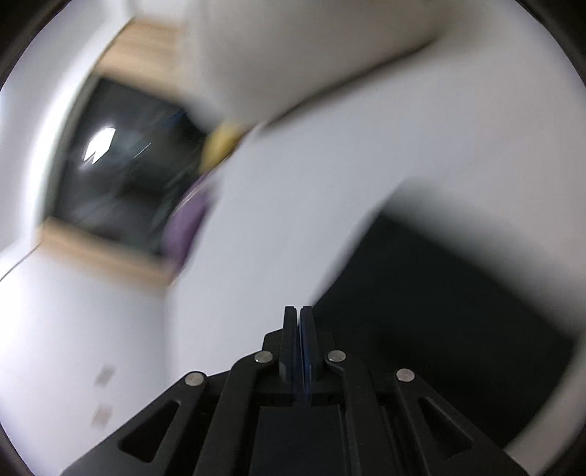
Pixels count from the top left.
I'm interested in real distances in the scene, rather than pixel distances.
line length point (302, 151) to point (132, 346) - 1817 millimetres
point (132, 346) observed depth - 1316 millimetres
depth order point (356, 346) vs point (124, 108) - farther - point (124, 108)
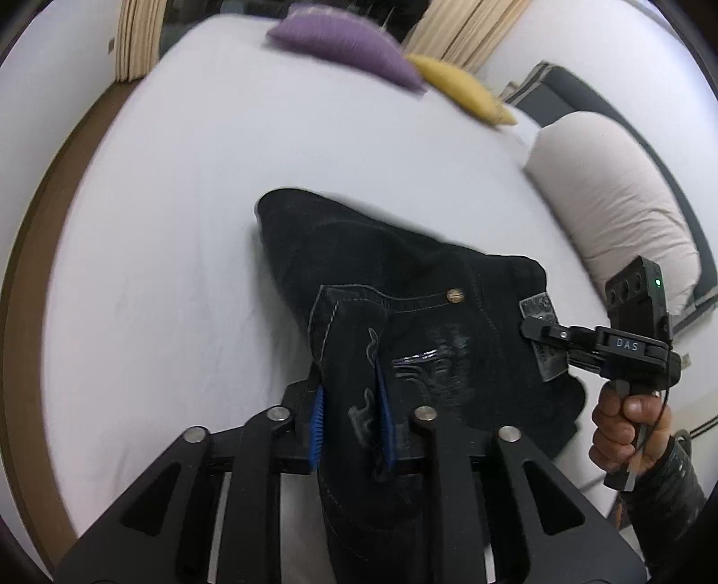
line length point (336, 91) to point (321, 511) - 559 millimetres
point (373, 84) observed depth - 505 millimetres
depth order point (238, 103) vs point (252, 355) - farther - point (238, 103)
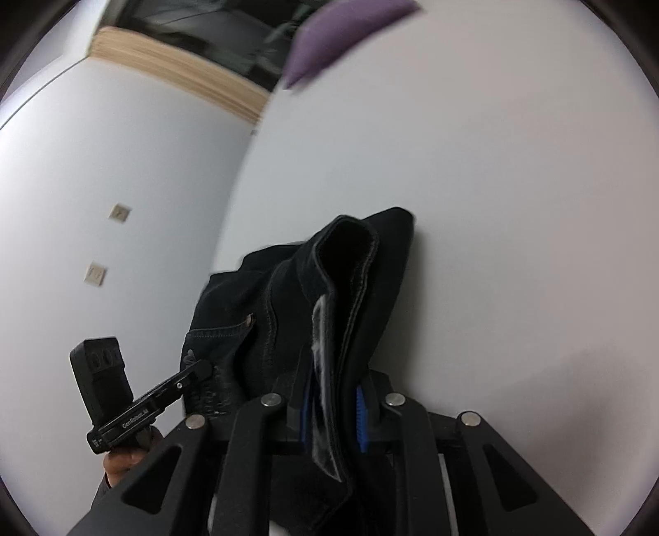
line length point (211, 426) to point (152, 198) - 1376 millimetres
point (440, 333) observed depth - 118 millimetres
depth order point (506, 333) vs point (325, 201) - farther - point (325, 201)
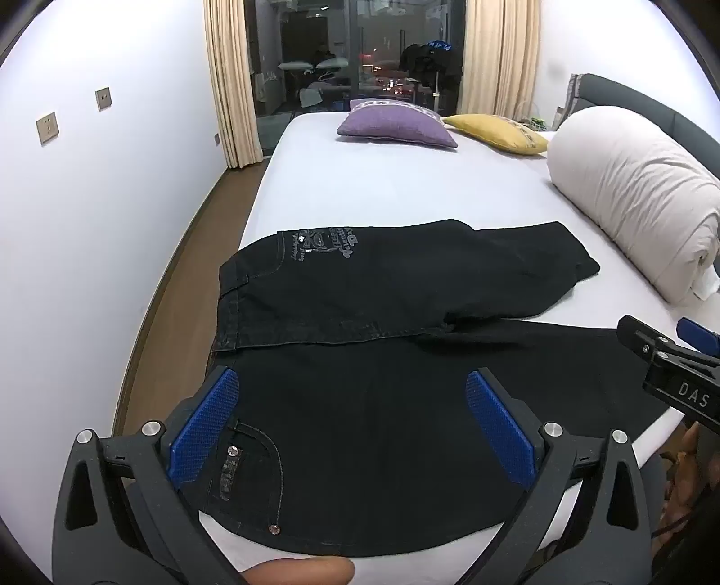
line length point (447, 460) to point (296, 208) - 521 millimetres
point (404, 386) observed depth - 292 millimetres
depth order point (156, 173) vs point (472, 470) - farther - point (156, 173)
